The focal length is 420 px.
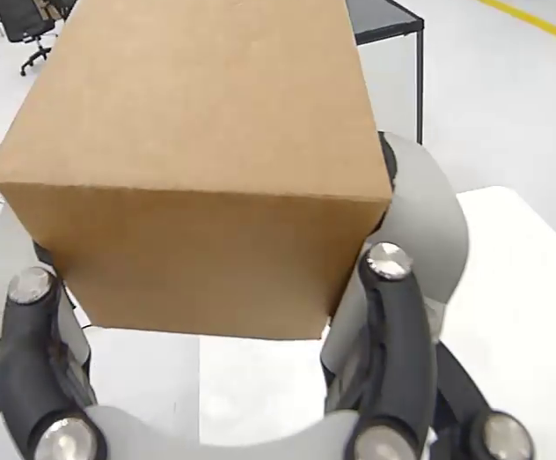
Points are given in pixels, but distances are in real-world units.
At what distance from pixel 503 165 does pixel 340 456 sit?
2.12 metres

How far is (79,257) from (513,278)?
708 millimetres

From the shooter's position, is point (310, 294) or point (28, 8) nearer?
point (310, 294)

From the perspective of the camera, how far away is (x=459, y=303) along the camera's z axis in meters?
0.66

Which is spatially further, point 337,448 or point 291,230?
point 291,230

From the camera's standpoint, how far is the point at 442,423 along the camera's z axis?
87 millimetres

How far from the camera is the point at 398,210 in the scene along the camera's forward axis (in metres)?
0.10

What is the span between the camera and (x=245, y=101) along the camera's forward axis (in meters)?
0.09

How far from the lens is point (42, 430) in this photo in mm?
65

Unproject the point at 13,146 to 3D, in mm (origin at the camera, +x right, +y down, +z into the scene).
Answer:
(-52, -16, 77)

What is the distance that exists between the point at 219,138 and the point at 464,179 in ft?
6.53

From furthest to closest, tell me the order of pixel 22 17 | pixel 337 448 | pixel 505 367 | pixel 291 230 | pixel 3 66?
pixel 3 66, pixel 22 17, pixel 505 367, pixel 291 230, pixel 337 448

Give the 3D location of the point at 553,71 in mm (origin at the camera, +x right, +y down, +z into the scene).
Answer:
(1584, -894, 2392)

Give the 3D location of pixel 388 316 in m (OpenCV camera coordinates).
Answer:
(0.020, 0.016, 0.082)

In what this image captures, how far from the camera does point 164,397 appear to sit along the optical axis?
4.113ft

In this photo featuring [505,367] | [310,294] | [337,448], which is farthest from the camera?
[505,367]

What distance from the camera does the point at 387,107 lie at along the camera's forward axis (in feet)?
3.47

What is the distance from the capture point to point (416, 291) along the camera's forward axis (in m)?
0.09

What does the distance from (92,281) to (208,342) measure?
0.60m

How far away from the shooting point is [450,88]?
8.068ft

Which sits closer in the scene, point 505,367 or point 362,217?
point 362,217

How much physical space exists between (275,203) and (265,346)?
611mm
